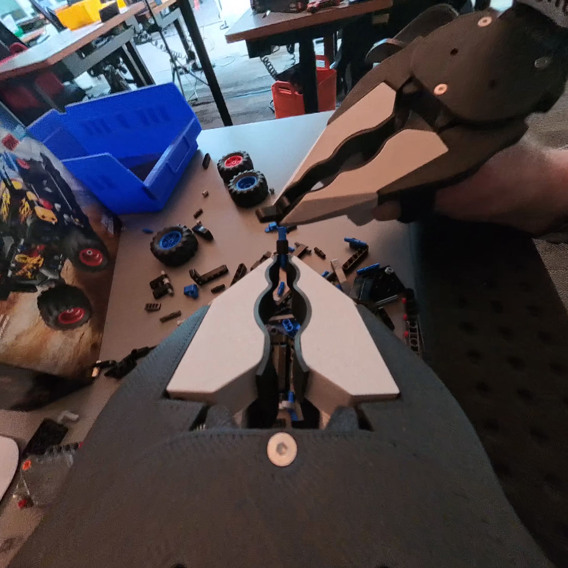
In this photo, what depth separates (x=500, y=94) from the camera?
119 millimetres

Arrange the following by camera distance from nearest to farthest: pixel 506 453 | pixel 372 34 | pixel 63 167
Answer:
pixel 506 453, pixel 63 167, pixel 372 34

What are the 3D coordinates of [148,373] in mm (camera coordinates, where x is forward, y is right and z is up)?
(69, -39, -26)

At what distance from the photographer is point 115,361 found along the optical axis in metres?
0.248

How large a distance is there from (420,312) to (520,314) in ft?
0.214

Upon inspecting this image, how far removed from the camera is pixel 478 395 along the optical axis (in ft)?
0.513

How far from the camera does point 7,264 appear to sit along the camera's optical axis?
7.94 inches

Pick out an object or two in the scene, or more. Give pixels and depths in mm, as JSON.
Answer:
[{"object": "blue-and-black pin", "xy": [281, 243], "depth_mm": 142}]

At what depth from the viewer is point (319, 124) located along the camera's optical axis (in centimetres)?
42.7

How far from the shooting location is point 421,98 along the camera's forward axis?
0.141 metres

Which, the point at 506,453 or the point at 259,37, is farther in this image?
the point at 259,37

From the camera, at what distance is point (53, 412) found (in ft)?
0.775

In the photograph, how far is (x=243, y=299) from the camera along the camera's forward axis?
0.098 m

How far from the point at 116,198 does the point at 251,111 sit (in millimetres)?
2353

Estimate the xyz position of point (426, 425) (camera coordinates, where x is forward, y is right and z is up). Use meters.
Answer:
(0.057, 0.034, -0.034)

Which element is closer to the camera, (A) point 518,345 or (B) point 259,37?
(A) point 518,345

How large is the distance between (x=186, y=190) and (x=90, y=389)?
12.22 inches

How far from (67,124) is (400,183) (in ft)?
2.184
